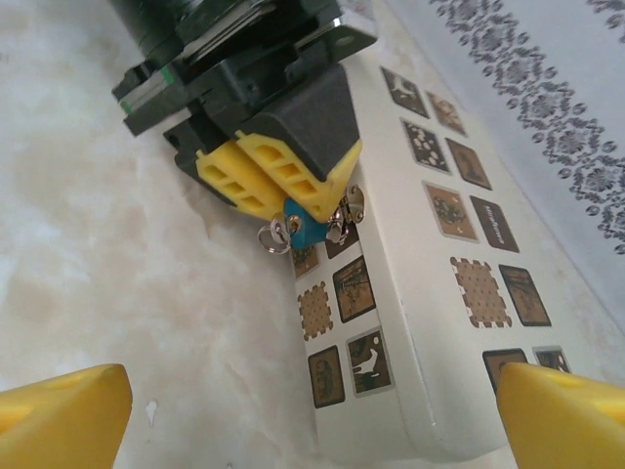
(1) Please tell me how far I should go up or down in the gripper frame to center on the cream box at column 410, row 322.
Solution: down by 3.0 centimeters
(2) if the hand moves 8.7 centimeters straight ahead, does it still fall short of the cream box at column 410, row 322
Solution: no
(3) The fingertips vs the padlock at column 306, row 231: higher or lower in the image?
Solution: lower
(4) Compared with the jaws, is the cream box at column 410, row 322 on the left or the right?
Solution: right
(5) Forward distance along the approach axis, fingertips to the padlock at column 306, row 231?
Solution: 9.6 centimeters
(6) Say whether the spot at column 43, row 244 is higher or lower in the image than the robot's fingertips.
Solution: higher
